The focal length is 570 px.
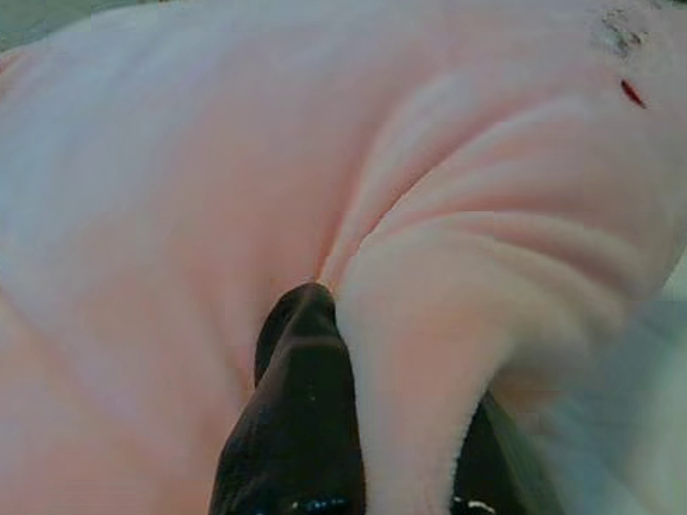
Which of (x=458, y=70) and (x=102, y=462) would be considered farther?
(x=458, y=70)

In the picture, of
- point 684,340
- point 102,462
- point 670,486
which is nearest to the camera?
point 102,462

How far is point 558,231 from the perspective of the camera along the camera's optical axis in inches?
4.11

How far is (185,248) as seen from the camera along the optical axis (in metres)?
0.112

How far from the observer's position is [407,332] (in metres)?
0.067

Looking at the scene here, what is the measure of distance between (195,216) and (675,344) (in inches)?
13.32

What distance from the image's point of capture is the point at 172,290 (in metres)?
0.106

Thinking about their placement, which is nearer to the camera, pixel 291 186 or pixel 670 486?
pixel 291 186

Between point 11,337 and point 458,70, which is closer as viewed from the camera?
point 11,337

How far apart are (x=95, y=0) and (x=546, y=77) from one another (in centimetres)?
52.5

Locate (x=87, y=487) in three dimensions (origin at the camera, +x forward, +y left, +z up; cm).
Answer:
(8.2, 3.9, -3.5)

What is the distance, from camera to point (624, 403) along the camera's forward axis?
322 mm

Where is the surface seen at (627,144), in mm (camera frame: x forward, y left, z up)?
(125, -61, 24)

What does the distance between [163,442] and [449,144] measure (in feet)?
0.260

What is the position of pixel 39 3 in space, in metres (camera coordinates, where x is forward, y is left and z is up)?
(0.474, 0.260, 0.217)

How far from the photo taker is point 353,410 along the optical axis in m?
0.061

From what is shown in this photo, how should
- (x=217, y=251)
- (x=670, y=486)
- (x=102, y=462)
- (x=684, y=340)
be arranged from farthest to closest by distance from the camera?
(x=684, y=340)
(x=670, y=486)
(x=217, y=251)
(x=102, y=462)

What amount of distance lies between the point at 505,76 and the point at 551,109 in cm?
1.4

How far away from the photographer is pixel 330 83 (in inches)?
5.23

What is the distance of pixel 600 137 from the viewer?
0.120 meters

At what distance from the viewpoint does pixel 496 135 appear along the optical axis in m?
0.118

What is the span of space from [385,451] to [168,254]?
2.75 inches

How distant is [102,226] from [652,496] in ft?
0.928
